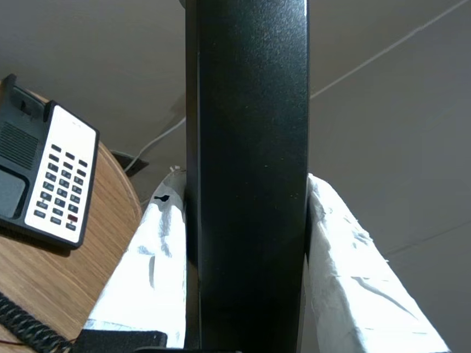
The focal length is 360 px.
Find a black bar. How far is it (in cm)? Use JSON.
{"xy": [247, 92], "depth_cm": 10.7}
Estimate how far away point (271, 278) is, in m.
0.11
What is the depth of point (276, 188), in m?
0.11
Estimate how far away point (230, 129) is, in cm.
10.8
